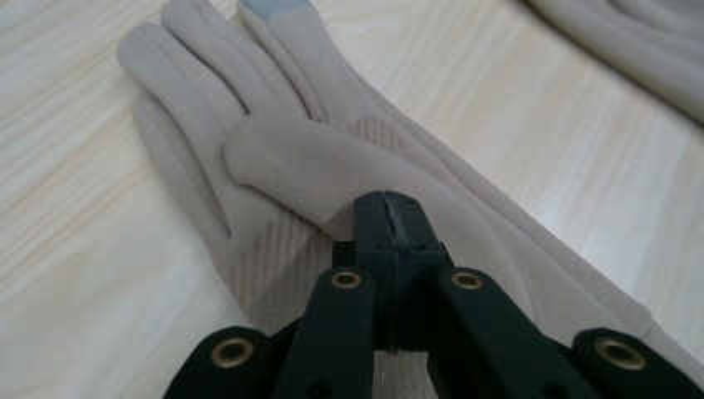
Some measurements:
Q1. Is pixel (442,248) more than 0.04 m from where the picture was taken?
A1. yes

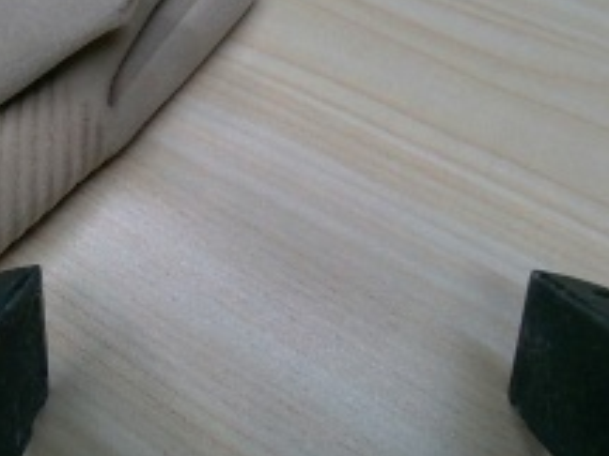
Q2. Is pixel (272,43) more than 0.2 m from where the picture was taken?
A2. no

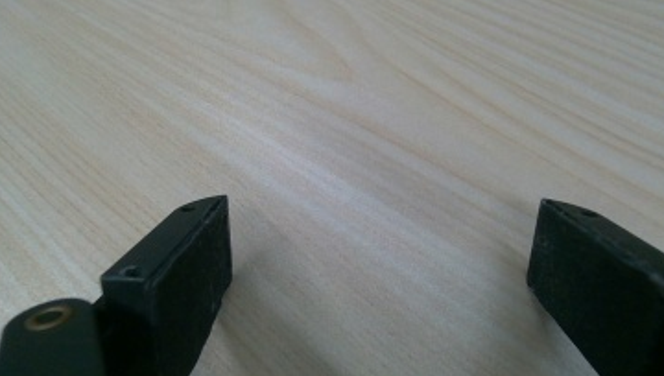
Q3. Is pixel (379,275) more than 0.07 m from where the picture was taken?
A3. yes

